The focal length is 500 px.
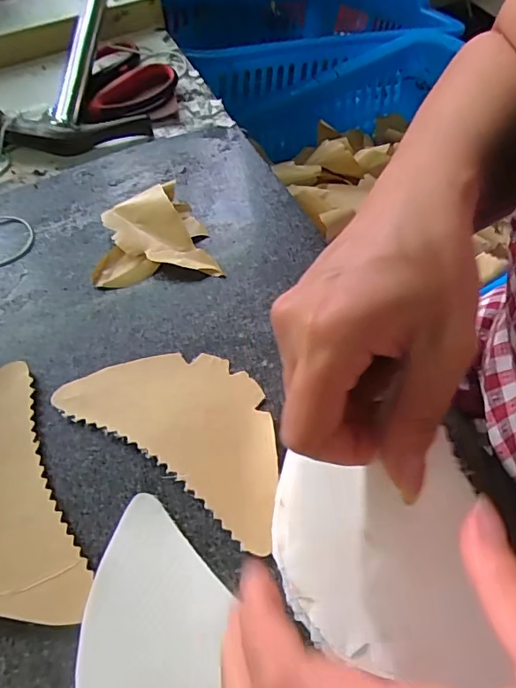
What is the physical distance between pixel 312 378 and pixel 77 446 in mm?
167

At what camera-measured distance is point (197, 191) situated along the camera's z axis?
396 mm

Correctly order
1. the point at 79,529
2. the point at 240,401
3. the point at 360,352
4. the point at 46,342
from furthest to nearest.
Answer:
the point at 46,342
the point at 240,401
the point at 79,529
the point at 360,352

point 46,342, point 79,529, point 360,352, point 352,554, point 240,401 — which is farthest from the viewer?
point 46,342

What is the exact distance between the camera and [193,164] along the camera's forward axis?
0.414m

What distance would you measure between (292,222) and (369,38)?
49.4cm

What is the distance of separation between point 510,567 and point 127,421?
7.89 inches

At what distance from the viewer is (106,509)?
26.5 centimetres

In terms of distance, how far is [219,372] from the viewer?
0.306m

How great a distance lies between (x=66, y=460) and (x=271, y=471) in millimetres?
115

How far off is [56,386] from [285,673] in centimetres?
22.3

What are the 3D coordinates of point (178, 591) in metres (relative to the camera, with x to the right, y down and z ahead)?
(-0.038, 0.119, 0.241)

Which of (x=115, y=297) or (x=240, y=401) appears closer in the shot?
(x=240, y=401)

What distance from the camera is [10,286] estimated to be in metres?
0.349

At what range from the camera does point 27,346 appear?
1.060 ft

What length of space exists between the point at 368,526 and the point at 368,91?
2.449 feet

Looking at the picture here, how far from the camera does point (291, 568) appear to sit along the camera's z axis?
0.234m

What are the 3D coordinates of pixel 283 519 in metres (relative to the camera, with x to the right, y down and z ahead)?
(0.012, 0.086, 0.247)

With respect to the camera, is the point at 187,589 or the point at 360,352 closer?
the point at 360,352

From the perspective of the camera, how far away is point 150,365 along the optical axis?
309mm

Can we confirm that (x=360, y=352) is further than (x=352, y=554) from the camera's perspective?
No

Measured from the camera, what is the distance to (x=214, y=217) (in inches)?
14.94

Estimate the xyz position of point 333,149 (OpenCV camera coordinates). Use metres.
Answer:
(0.098, -0.253, 0.652)
